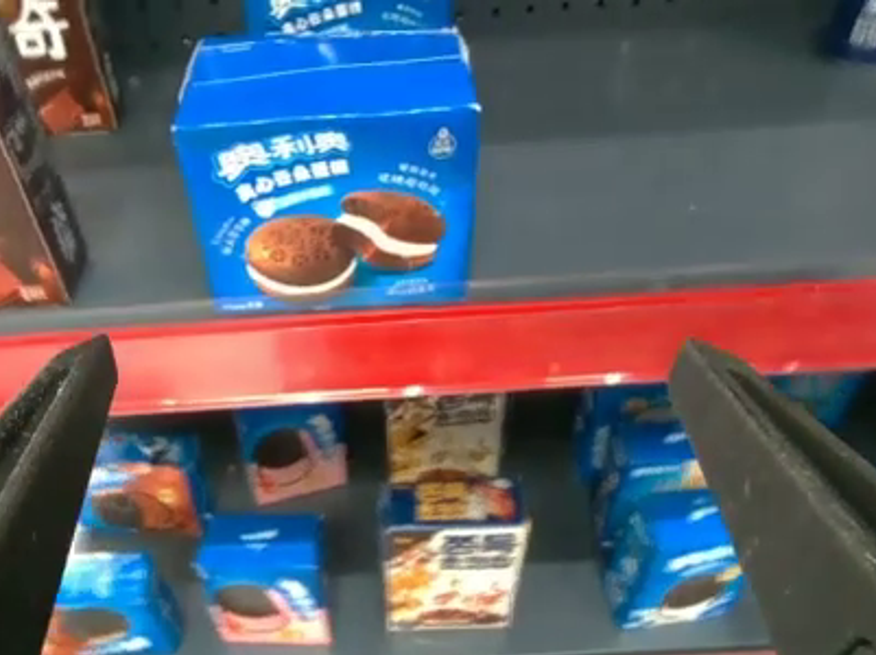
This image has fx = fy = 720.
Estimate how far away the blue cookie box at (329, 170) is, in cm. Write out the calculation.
Real size ≈ 11.2 cm
Endpoints: (183, 177), (476, 165)
Size in pixels = sqrt((476 - 183)^2 + (177 - 165)^2) = 293 px
Distance = focal length * real size / size in pixels = 720 * 11.2 / 293 = 27.5 cm
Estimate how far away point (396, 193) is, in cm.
28.0
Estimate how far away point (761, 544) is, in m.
0.096
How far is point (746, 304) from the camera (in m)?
0.311
